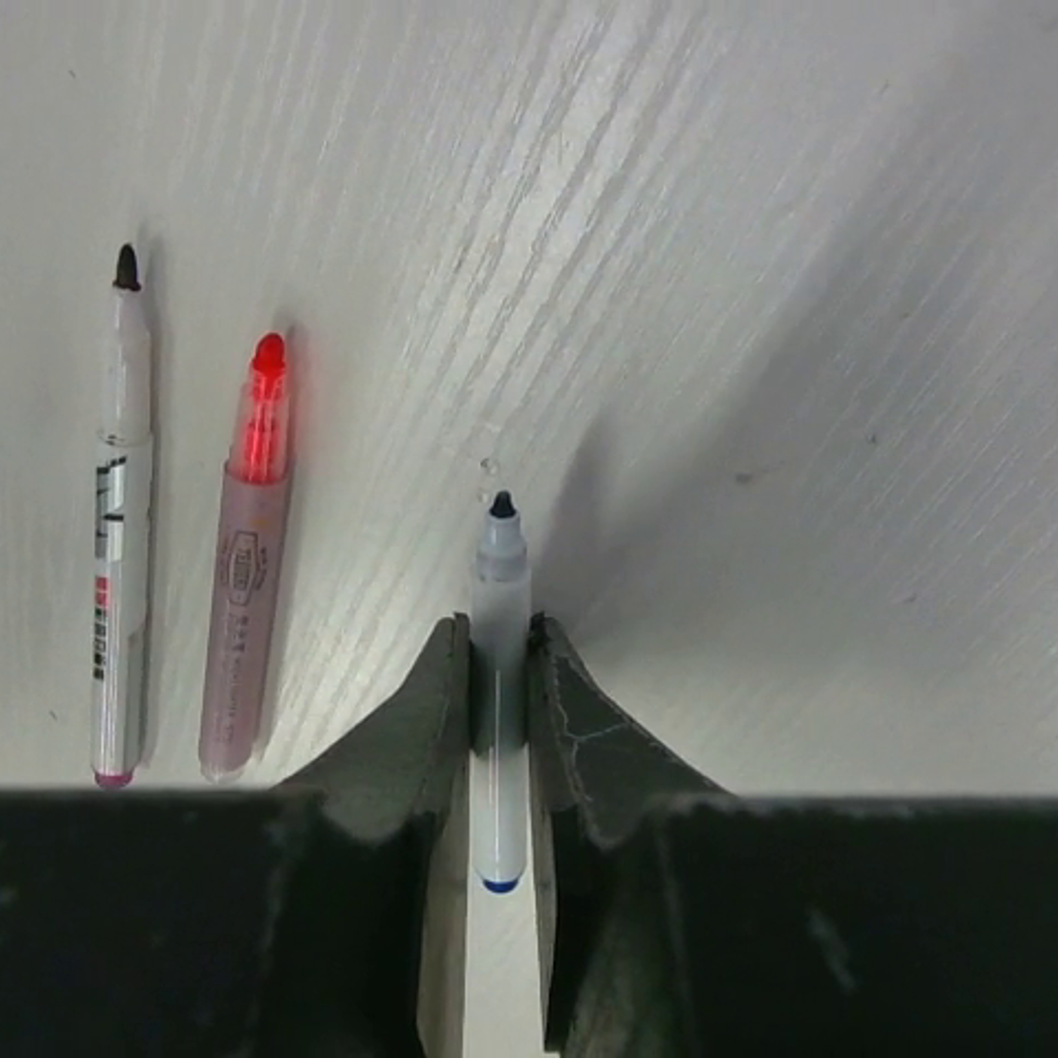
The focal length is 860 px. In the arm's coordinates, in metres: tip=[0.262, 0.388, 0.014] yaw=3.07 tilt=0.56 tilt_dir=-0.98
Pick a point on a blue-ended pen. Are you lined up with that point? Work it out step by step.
Blue-ended pen: pixel (501, 607)
Spot straight below the gripper: (509, 619)
Offset right in the image ≈ 0.008 m
Offset up in the image ≈ 0.017 m
Image right, in the arm's axes = (cos(yaw), sin(yaw)) = (cos(3.07), sin(3.07)) = (-0.997, 0.072)
Image up, in the arm's axes = (-sin(yaw), cos(yaw)) = (-0.072, -0.997)
Move = offset right × image right + offset up × image up = 0.008 × (-0.997, 0.072) + 0.017 × (-0.072, -0.997) = (-0.009, -0.016) m
Goal = tip + move = (0.262, 0.388) + (-0.009, -0.016) = (0.253, 0.372) m
Distance to move = √((-0.009)² + (-0.016)²) = 0.018 m
Lined up (within 0.02 m)? 0.018 < 0.02, so yes
